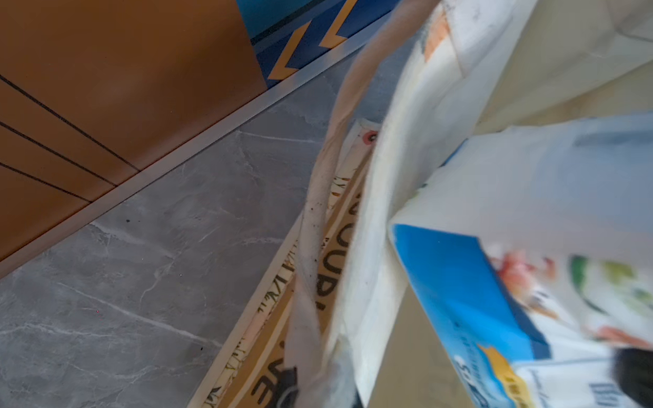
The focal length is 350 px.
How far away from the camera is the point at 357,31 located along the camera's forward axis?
499 millimetres

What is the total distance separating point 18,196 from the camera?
38.5cm

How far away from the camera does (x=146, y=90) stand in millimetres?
373

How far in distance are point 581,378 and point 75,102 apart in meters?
0.418

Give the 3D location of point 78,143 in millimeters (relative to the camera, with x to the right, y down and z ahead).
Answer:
(-270, -62, 376)

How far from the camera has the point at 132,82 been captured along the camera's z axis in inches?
13.94

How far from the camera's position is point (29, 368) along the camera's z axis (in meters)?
0.394

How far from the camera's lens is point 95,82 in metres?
0.331

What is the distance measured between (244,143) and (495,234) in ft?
1.272

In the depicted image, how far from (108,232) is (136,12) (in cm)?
24.8

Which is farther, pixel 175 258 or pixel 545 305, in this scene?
pixel 175 258

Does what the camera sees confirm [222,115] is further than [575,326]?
Yes

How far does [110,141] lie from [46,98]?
8.9 centimetres

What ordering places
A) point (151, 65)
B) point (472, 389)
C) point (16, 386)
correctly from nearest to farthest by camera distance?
point (472, 389), point (151, 65), point (16, 386)

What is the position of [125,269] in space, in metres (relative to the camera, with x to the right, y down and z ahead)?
(-0.238, 0.072, 0.415)

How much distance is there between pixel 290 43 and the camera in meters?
0.437

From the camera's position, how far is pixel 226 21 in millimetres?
358

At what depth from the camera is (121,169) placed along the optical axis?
446 millimetres

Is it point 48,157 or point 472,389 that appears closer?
point 472,389

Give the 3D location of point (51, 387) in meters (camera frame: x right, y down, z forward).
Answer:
(-0.301, 0.187, 0.388)

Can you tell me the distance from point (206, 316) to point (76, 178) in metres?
0.221

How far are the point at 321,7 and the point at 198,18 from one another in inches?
5.97

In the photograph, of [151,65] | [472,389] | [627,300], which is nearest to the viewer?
[627,300]
